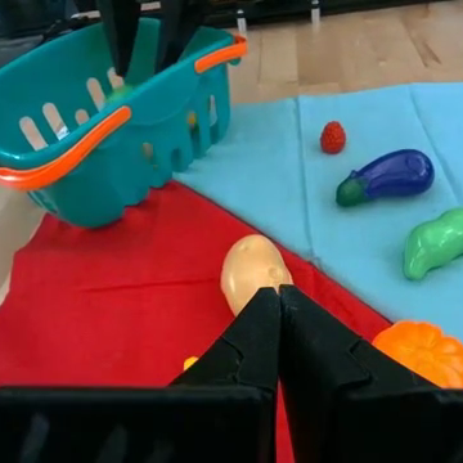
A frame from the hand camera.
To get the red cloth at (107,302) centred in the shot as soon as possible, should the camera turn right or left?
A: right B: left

B

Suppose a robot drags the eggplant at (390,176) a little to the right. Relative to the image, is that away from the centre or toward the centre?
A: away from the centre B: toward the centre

A

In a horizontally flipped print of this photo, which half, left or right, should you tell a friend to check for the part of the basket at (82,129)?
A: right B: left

A

